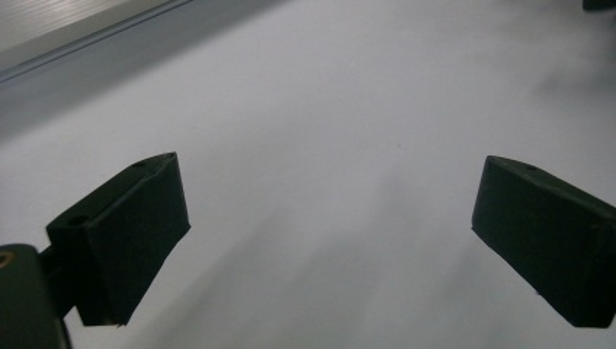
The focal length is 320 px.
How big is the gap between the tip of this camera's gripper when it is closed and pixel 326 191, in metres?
0.03

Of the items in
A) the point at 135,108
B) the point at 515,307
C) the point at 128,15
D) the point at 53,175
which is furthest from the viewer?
the point at 128,15

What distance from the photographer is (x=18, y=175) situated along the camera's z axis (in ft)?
0.46

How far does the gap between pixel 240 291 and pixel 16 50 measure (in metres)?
0.17

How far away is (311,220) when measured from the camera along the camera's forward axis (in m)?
0.13

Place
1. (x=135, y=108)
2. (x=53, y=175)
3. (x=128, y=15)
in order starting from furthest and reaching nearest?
1. (x=128, y=15)
2. (x=135, y=108)
3. (x=53, y=175)

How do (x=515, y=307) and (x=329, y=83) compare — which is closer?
(x=515, y=307)

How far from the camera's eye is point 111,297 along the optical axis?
0.06 metres

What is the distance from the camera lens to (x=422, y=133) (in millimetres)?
164

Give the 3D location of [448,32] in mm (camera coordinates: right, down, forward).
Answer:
(96, -98, 215)

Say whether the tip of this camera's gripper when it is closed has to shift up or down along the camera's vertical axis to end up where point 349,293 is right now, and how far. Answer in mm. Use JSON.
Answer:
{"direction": "down", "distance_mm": 42}

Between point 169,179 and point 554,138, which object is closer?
point 169,179

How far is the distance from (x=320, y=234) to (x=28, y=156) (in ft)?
0.46

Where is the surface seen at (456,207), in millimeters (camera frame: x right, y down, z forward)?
(67, 15, 141)

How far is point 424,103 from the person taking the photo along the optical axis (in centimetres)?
17.6

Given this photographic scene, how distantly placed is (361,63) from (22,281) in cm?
18.3

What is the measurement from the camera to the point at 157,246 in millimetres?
79

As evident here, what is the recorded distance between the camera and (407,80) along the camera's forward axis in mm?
186

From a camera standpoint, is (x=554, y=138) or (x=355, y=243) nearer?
(x=355, y=243)

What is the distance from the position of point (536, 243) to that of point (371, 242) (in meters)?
0.07

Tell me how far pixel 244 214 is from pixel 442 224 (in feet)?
0.28

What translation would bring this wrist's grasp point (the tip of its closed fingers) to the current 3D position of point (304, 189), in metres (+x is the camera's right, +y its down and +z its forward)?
(-0.012, 0.005, 0.031)

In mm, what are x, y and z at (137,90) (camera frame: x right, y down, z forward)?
(-94, -46, 172)

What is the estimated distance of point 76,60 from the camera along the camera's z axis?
0.598 ft

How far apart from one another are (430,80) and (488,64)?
45mm

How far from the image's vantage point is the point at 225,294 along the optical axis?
0.380 feet

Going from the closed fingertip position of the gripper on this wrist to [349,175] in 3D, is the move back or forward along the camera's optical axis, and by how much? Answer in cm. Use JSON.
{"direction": "forward", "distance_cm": 3.6}
